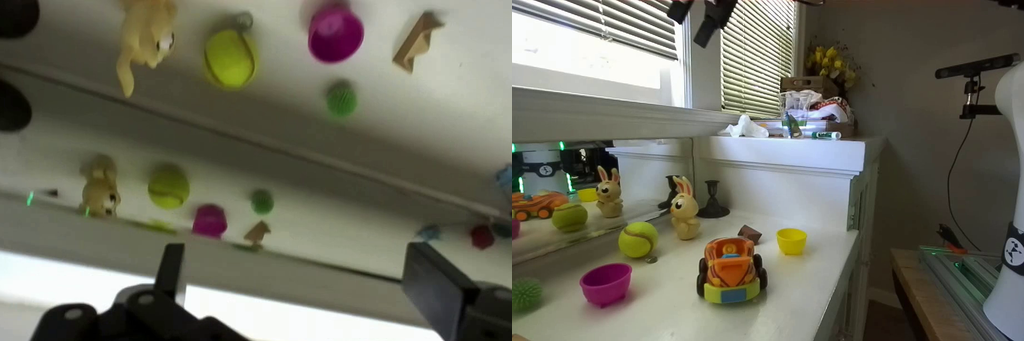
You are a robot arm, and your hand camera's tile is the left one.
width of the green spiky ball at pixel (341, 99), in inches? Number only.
1.6
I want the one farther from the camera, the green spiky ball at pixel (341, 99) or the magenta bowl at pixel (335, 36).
green spiky ball
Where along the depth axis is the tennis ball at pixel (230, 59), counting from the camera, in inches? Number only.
17.1
